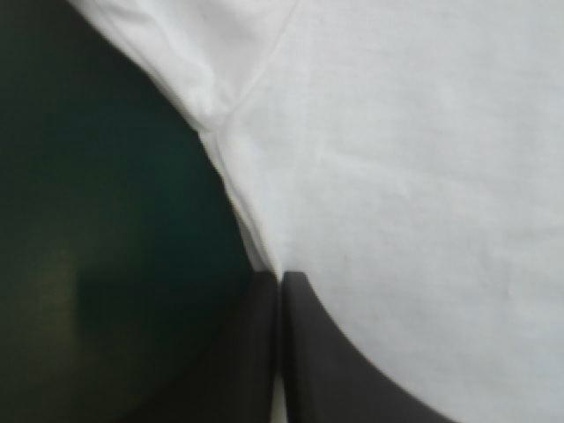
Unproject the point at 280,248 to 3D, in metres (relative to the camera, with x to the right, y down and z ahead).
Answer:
(0.001, 0.017, 0.122)

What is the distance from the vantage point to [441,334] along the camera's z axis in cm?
12.8

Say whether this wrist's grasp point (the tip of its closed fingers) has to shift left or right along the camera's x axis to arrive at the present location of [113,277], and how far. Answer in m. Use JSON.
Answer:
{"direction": "left", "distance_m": 0.046}

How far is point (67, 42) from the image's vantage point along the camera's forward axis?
0.11m

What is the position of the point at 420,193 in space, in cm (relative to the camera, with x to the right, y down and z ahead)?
(4.1, 0.1, 12.5)

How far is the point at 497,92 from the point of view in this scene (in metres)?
0.13

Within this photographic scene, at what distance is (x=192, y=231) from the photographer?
4.68 inches

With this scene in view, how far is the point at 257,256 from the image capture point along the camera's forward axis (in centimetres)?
12.1

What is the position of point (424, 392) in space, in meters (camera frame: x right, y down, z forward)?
(0.043, 0.060, 0.129)

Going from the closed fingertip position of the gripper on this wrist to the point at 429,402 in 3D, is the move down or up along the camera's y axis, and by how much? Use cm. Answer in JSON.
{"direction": "down", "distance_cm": 3.1}

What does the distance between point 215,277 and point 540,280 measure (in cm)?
9.5

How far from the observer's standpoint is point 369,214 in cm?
12.4

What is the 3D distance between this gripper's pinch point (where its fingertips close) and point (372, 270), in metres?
0.03

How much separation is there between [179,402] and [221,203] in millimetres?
63

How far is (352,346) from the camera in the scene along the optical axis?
3.20 inches

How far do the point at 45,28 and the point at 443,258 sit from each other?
0.12 metres

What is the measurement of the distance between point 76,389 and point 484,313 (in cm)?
11.7

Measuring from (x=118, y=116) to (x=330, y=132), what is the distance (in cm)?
5.7

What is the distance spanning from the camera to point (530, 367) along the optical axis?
0.433 ft

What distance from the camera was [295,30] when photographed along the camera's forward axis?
0.12m

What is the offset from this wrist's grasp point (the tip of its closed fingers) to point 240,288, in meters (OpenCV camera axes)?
(-0.012, -0.004, 0.001)

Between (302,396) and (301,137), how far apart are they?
7.3 cm
